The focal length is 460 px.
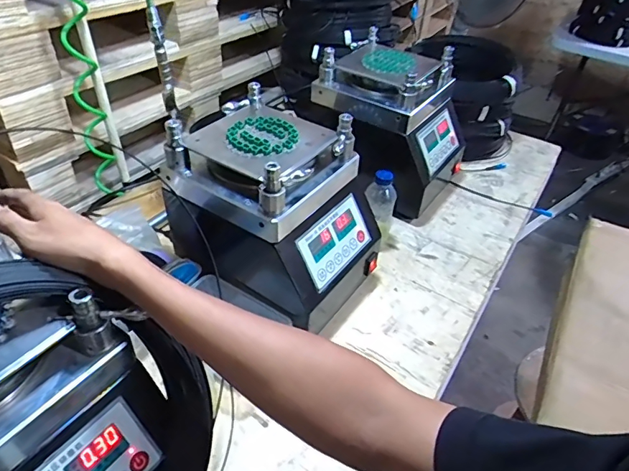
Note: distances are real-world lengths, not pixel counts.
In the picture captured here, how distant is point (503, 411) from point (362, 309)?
3.502ft

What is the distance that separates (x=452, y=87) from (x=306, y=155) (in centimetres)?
52.0

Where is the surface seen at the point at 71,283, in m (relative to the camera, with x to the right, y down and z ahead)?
(-0.211, 0.042, 0.398)

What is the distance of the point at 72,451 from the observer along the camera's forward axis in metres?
0.415

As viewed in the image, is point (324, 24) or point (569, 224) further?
point (569, 224)

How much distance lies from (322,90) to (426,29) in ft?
6.263

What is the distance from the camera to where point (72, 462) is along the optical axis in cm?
41.5

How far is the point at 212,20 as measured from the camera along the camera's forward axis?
3.785 feet

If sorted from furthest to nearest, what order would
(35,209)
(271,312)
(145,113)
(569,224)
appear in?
(569,224)
(145,113)
(271,312)
(35,209)

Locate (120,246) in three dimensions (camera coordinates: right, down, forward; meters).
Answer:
(-0.166, 0.010, 0.393)

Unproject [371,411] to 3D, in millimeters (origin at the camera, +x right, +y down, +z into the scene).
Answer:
(43, 134, 348)

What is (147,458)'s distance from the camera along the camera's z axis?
1.505 feet

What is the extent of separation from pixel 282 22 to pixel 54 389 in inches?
45.54

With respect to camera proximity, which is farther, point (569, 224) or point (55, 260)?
point (569, 224)

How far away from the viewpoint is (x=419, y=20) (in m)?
2.477

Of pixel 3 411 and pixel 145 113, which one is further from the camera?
pixel 145 113

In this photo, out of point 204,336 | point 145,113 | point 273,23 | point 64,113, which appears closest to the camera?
point 204,336

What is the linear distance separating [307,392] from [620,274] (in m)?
1.049

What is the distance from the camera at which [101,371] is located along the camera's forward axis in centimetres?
43.1

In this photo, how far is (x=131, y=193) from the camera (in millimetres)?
1011

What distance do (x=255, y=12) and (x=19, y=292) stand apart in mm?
1162

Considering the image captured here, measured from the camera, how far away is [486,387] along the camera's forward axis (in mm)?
1575

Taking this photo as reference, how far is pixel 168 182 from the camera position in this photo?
2.216ft
